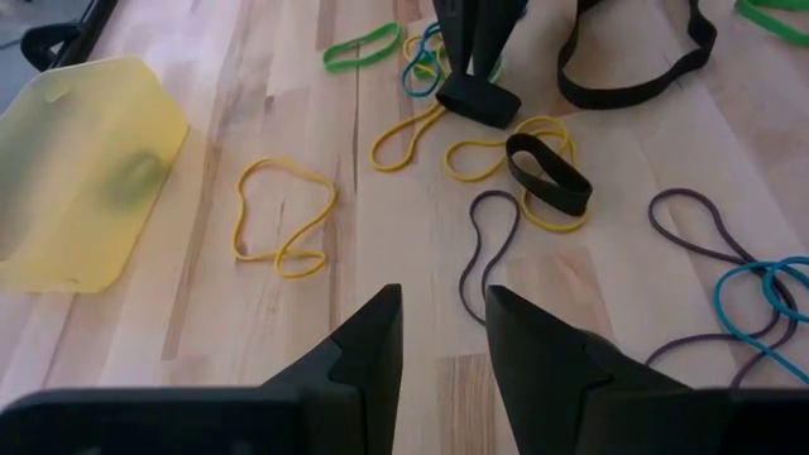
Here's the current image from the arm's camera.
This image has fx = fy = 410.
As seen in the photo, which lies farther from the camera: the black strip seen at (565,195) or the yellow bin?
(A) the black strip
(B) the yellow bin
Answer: (B) the yellow bin
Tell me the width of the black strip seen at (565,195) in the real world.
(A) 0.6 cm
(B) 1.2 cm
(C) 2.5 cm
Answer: (C) 2.5 cm
